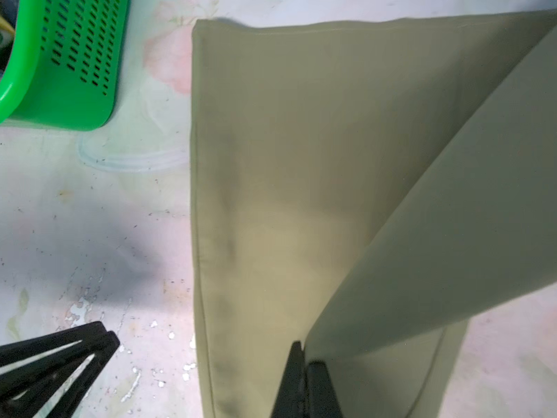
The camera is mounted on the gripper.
Estimate the distance between the camera and point <38, 397>. Measure in cm.
14.6cm.
I'm trying to tell which is farther from the camera, point <131, 103> or point <361, 210>.
Point <131, 103>.
In terms of distance to the camera, which is greater: point <354, 187> or point <164, 90>?
Point <164, 90>.
Measure how far point <157, 393> and point <131, 103> are from each other. Measure in cm.
29.9cm.
Depth reading at point <117, 175>? Measure in cm.
29.0cm.
How far does the camera sit from point <157, 393>? Measure in cm.
25.4cm.
Distance from point <38, 397> to point <164, 90>? Measure in cm.
26.1cm.
